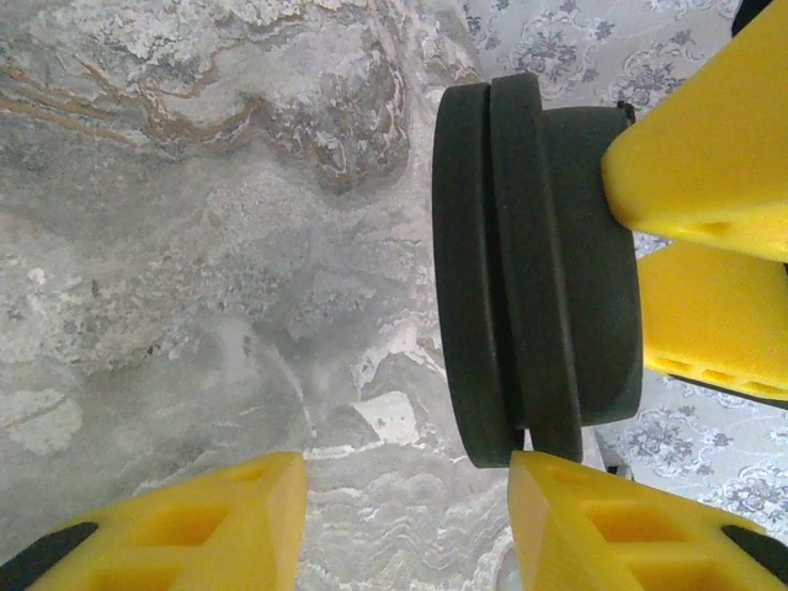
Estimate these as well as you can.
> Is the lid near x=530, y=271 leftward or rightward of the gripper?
right
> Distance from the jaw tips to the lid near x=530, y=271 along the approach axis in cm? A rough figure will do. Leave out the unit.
1
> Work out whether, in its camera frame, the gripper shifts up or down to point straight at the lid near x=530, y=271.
up
